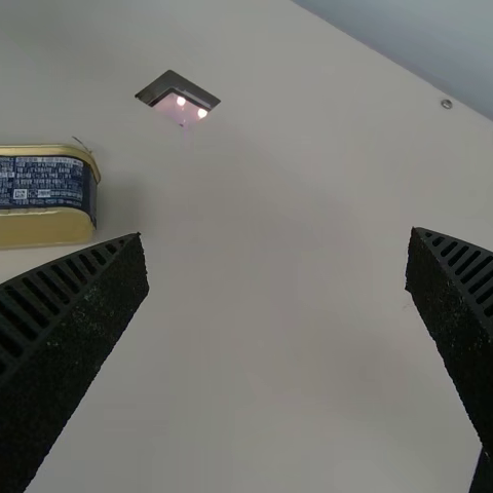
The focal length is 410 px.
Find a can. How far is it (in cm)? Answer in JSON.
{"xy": [32, 190], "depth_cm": 25.3}
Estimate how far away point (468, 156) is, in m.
0.44
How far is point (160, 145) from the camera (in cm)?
35.6
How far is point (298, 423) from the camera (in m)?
0.28
